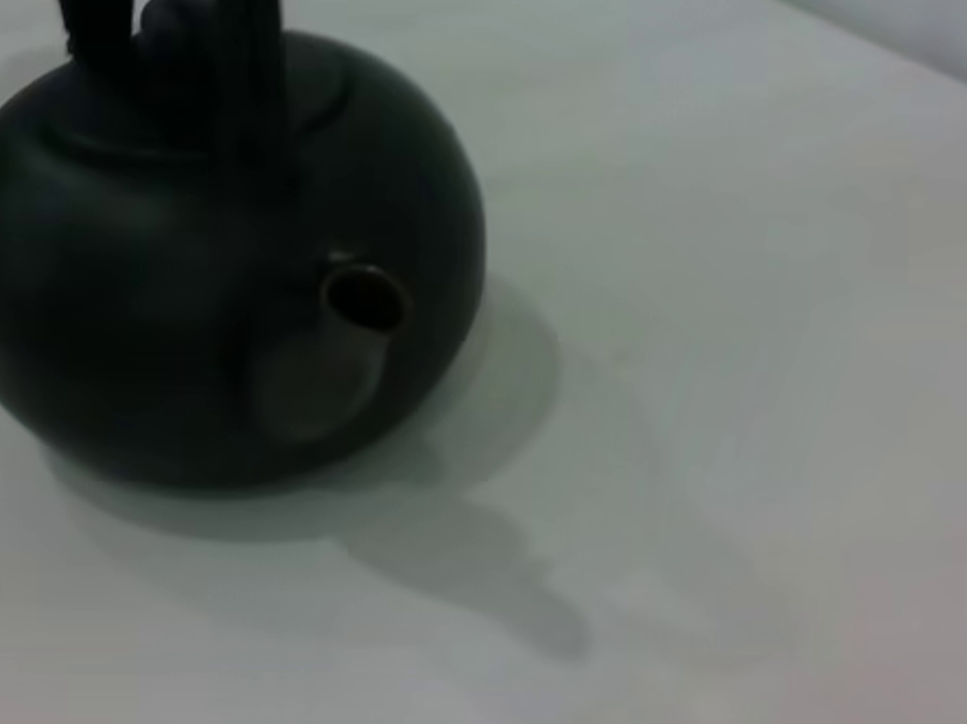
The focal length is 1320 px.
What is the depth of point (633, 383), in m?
0.341
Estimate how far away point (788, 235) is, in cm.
39.4
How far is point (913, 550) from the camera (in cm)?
28.7
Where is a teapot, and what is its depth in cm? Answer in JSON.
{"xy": [152, 327], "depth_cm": 27.2}
